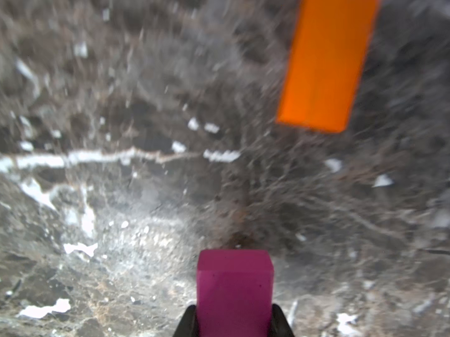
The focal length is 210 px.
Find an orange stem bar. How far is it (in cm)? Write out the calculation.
Pixel: (327, 64)
Edge pixels: (290, 52), (363, 68)
Size in the image = √((363 - 290)² + (68 - 52)²) = 75 px
Actual size ≈ 3.1 cm
Distance from the camera = focal length × actual size / size in the image = 210 × 3.1 / 75 = 8.7 cm
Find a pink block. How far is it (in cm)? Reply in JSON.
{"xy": [234, 285], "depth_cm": 7.8}
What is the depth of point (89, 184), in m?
0.111
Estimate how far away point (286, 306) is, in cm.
12.7
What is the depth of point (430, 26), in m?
0.098
